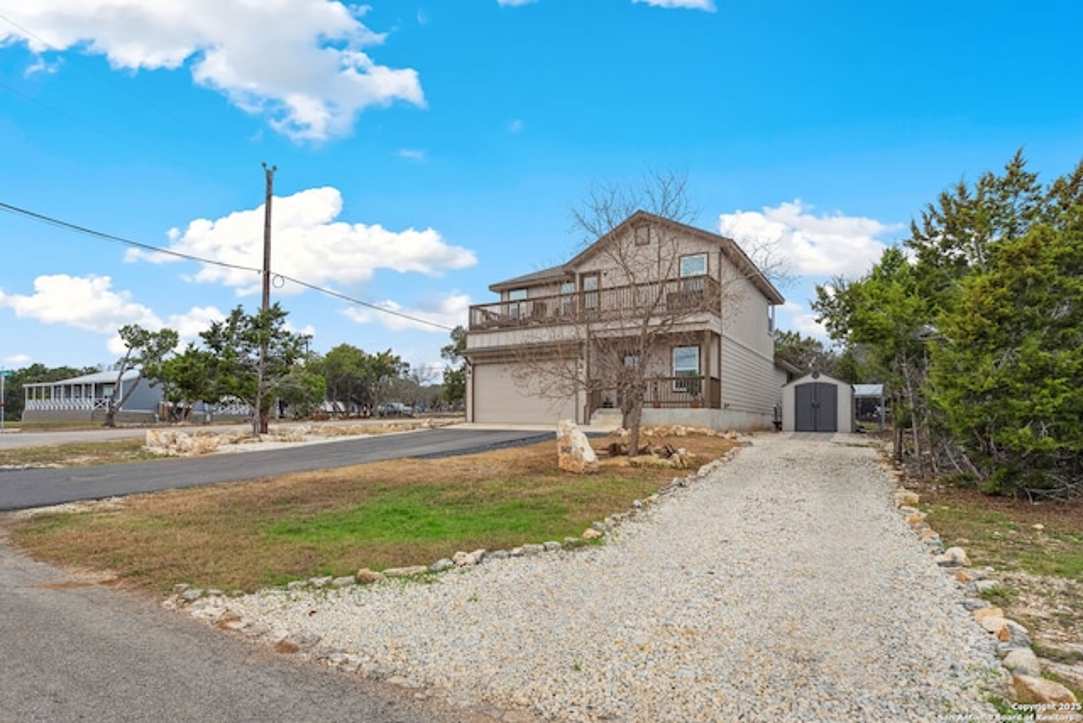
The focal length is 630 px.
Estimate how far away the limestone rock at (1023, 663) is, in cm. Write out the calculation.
Opposite edges: (1002, 662), (1039, 662)
Real size ≈ 20.9 cm
Size in the image = 1039 - 1002 = 37 px
Distance from the camera = focal length * real size / size in the image = 630 * 20.9 / 37 = 355.9 cm
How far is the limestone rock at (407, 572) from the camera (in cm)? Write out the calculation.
Opposite edges: (382, 574), (428, 569)
Real size ≈ 40.5 cm
Size in the image = sqrt((428 - 382)^2 + (574 - 569)^2) = 46 px
Distance from the camera = focal length * real size / size in the image = 630 * 40.5 / 46 = 554.7 cm
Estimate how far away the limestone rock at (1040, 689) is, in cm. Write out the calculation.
Opposite edges: (1012, 688), (1073, 693)
Real size ≈ 31.2 cm
Size in the image = sqrt((1073 - 1012)^2 + (693 - 688)^2) = 61 px
Distance from the camera = focal length * real size / size in the image = 630 * 31.2 / 61 = 322.2 cm
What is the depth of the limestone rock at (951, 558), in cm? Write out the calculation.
Opposite edges: (935, 559), (968, 557)
Real size ≈ 31.3 cm
Size in the image = sqrt((968 - 935)^2 + (559 - 557)^2) = 33 px
Distance from the camera = focal length * real size / size in the image = 630 * 31.3 / 33 = 597.5 cm
